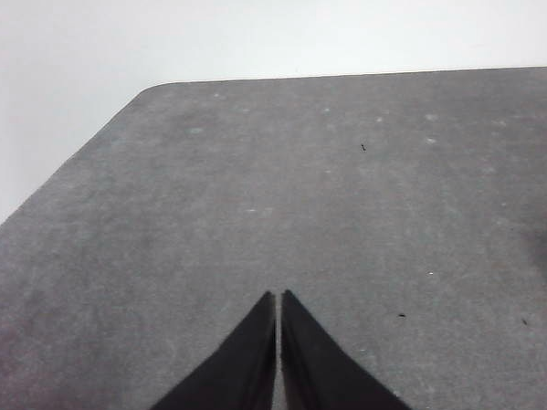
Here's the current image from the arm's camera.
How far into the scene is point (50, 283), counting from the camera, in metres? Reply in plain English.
The z-distance from the camera to point (50, 283) is 0.31 m.
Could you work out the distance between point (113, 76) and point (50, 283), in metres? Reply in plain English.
From point (113, 76) to point (50, 283) it is 0.49 m.
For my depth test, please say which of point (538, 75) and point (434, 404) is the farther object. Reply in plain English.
Of point (538, 75) and point (434, 404), the one farther from the camera is point (538, 75).
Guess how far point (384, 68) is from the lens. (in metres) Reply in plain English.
The distance between the lens and point (384, 68) is 0.68 m.
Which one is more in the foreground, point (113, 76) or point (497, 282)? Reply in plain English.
Checking point (113, 76) against point (497, 282), the one with less depth is point (497, 282).
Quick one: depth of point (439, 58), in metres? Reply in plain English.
In this image, the depth of point (439, 58) is roughly 0.66 m.
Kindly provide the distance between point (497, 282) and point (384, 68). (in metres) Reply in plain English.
Going straight from point (497, 282) to point (384, 68) covers 0.48 m.
